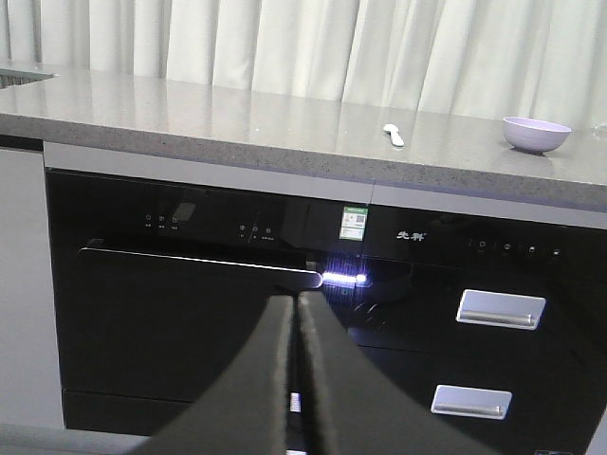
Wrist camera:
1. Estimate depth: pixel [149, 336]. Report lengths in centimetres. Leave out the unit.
97.5
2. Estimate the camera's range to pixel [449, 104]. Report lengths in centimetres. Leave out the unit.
140.4
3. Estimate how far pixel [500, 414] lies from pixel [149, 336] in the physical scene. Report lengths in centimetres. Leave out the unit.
76.5
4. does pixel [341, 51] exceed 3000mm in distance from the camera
Nope
